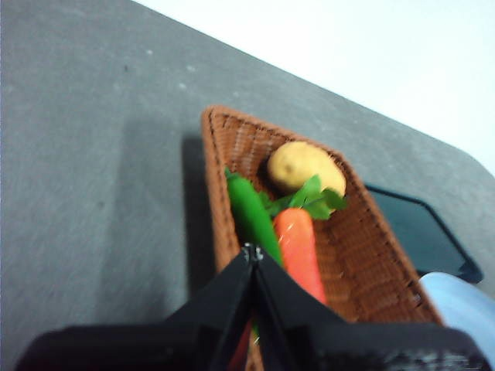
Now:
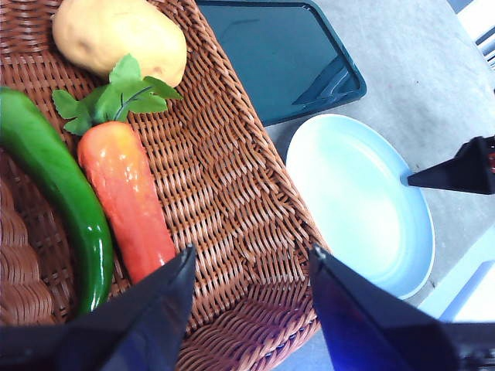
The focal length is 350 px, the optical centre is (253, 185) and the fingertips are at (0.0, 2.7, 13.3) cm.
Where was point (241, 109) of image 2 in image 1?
[384, 231]
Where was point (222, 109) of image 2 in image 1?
[367, 231]
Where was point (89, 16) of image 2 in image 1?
[297, 152]
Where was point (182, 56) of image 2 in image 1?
[343, 191]
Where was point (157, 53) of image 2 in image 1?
[330, 183]
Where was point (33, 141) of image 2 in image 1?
[252, 205]
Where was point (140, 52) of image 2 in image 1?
[322, 177]
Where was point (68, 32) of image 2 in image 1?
[281, 159]
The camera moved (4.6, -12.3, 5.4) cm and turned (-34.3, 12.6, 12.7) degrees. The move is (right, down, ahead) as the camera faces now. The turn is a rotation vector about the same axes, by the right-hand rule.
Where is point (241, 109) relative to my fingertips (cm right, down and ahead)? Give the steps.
In image 1: (384, 231)
Lens distortion: small
Without the rotation = (384, 231) rotated by (34.3, -12.6, -12.7) degrees = (294, -12)
Disparity in y = -12 - 109 = -121 px
Pixels from centre = -12 - 185 = -197 px
Depth = (focal length * move down - pixels from centre * move ahead) / disparity = (350 * (-12.3) - (-197) * 5.4) / (-121) = (-4305 - (-1063.8)) / (-121) = -3241.2 / (-121) = 26.8 cm
Right of the camera = (x - centre x) * depth / focal length = (241 - 253) * 26.8 / 350 = -0.9 cm
Down from the camera = (y - centre y) * depth / focal length = (109 - 185) * 26.8 / 350 = -5.8 cm
Offset = (right, down, depth) - fingertips = (-0.9, -5.8, 26.8) - (0.0, 2.7, 13.3) = (-0.9, -8.5, 13.5) cm
Between the fingers? no
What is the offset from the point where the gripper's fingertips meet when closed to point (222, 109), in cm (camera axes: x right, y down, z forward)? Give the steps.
In image 1: (367, 231)
Lens distortion: small
Without the rotation = (367, 231) rotated by (34.3, -12.6, -12.7) degrees = (276, -9)
Disparity in y = -9 - 109 = -118 px
Pixels from centre = -9 - 185 = -194 px
Depth = (focal length * move down - pixels from centre * move ahead) / disparity = (350 * (-12.3) - (-194) * 5.4) / (-118) = (-4305 - (-1047.6)) / (-118) = -3257.4 / (-118) = 27.6 cm
Right of the camera = (x - centre x) * depth / focal length = (222 - 253) * 27.6 / 350 = -2.4 cm
Down from the camera = (y - centre y) * depth / focal length = (109 - 185) * 27.6 / 350 = -6.0 cm
Offset = (right, down, depth) - fingertips = (-2.4, -6.0, 27.6) - (0.0, 2.7, 13.3) = (-2.4, -8.7, 14.3) cm
Between the fingers? no
